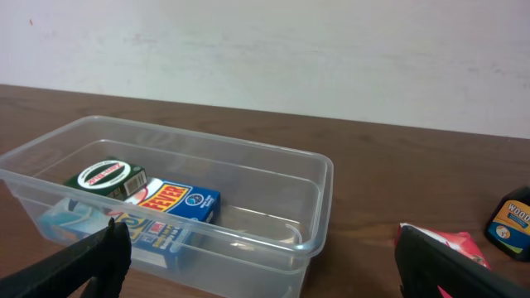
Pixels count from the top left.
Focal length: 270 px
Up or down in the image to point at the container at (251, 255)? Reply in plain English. For the jaws to point directly at the container, the camera frame direction is down.
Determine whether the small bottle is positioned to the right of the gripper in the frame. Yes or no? yes
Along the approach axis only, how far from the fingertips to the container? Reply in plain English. The approach-axis offset between the TCP and the container is 7.5 cm.
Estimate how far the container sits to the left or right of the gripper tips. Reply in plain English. The arm's lateral step to align the jaws with the container is 0.9 cm left.
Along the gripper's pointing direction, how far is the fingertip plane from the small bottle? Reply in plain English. The remaining forward travel before the fingers are even with the small bottle is 16.1 cm.
